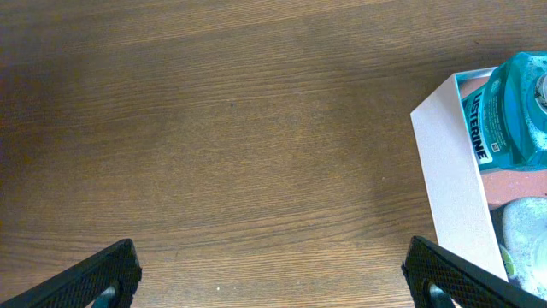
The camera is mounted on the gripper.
How far off is the teal mouthwash bottle at (506, 105) from whoever took this picture?
(A) 58.9 centimeters (B) 17.7 centimeters (C) 9.7 centimeters (D) 32.3 centimeters

B

how far to strafe and how far to raise or lower to aim at the teal mouthwash bottle at (506, 105)
(A) 15.1 centimeters to the right, then 2.3 centimeters up (B) 15.1 centimeters to the right, then 2.3 centimeters down (C) 15.1 centimeters to the left, then 2.3 centimeters down (D) 15.1 centimeters to the left, then 2.3 centimeters up

A

